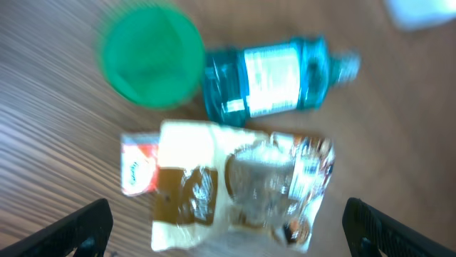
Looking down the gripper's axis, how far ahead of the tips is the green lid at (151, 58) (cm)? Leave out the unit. 8.2
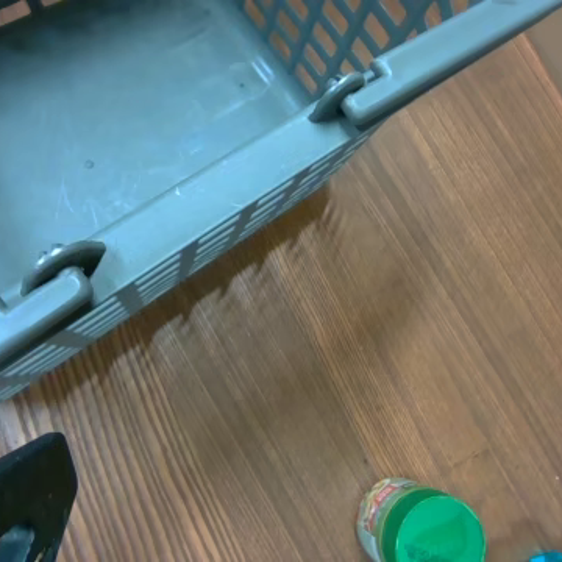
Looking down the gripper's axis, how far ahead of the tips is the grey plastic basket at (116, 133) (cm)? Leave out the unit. 32.9
